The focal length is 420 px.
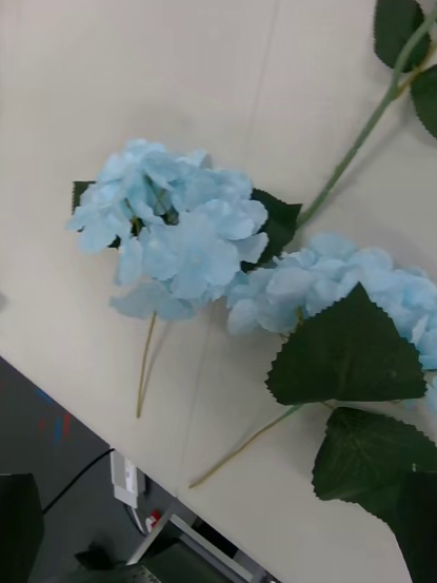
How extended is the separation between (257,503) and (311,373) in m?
0.203

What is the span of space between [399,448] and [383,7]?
0.955ft

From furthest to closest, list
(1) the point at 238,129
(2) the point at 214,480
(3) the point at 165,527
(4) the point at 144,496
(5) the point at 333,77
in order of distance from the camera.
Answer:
(4) the point at 144,496 → (3) the point at 165,527 → (2) the point at 214,480 → (1) the point at 238,129 → (5) the point at 333,77

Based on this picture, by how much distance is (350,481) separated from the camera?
11.39 inches

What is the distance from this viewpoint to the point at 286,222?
0.324 metres

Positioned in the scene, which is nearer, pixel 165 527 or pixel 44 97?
pixel 44 97

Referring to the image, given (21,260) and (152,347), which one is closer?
(152,347)

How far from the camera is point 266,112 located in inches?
12.82

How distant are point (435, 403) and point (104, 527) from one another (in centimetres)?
190.1

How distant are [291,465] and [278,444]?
0.78 inches

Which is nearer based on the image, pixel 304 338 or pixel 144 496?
pixel 304 338

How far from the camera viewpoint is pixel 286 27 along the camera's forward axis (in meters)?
0.307

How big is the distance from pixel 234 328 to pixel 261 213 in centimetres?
9.9

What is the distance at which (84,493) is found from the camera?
5.996ft

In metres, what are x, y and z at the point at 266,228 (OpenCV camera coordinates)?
(0.039, -0.051, 0.333)

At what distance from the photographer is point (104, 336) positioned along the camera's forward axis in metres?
0.478

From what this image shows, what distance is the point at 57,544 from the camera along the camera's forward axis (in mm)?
2017

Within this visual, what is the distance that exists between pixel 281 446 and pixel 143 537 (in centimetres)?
155.2

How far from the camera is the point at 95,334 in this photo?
19.20 inches

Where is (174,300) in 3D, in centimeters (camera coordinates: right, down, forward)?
(-3.3, 0.7, 31.0)

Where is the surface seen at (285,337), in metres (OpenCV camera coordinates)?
(0.055, 0.038, 0.342)

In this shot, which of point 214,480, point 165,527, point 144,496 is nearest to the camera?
point 214,480

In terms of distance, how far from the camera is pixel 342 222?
0.996ft
